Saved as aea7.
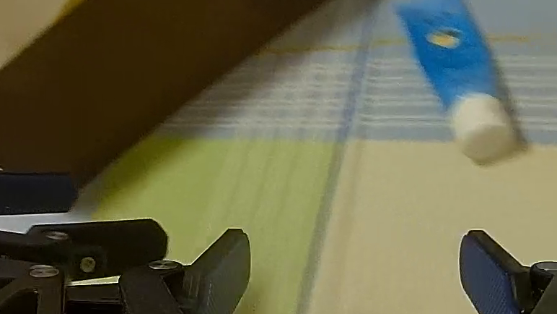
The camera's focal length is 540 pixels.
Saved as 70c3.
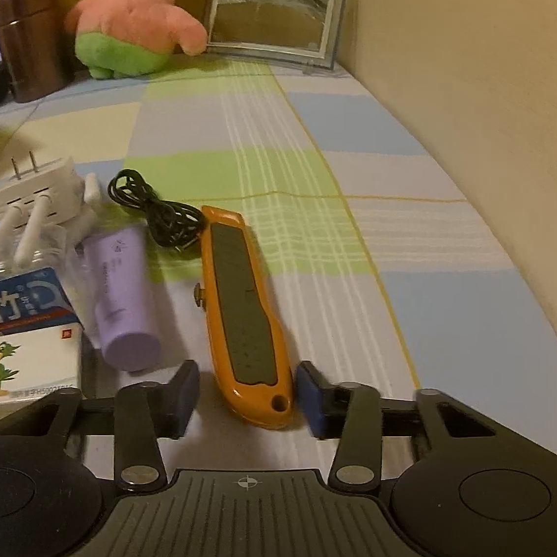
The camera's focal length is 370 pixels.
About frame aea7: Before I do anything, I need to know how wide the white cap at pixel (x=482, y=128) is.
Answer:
I'd estimate 0.030m.
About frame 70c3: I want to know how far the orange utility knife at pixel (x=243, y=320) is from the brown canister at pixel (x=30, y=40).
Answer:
It's about 0.534m.
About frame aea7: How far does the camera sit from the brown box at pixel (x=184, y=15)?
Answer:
The depth is 0.334m.
